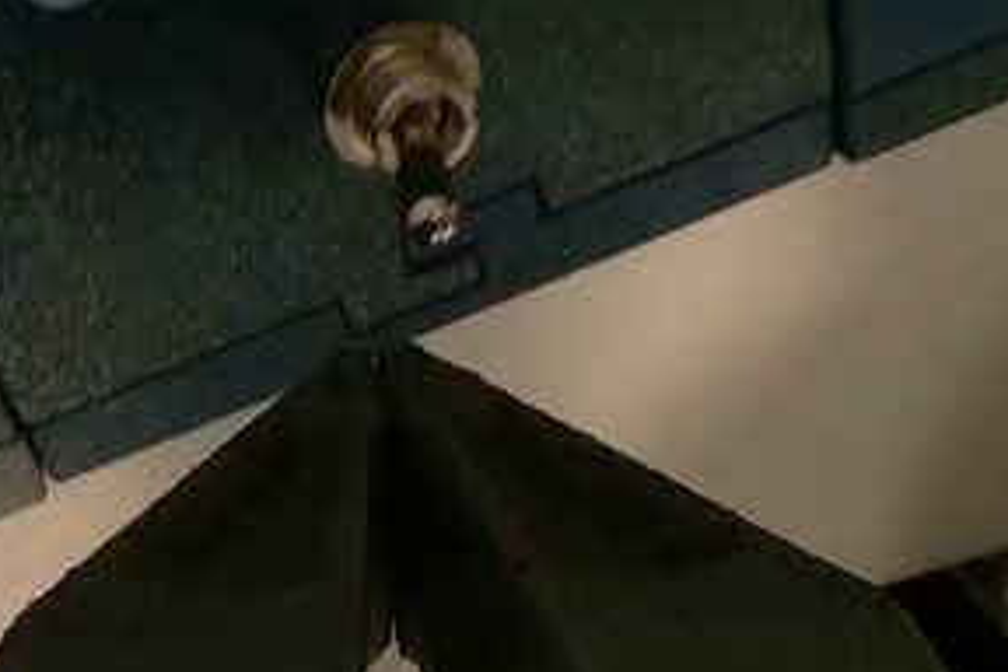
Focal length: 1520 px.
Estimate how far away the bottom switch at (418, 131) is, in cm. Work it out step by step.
Real span ≈ 1.6 cm
Opposite edges: (324, 107), (477, 146)
Apparent span = √((477 - 324)² + (146 - 107)²) = 158 px
Depth = focal length × real span / apparent span = 1520 × 1.6 / 158 = 15.4 cm
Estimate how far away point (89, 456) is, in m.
0.168
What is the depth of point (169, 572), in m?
0.091
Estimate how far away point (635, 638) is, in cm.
8.2
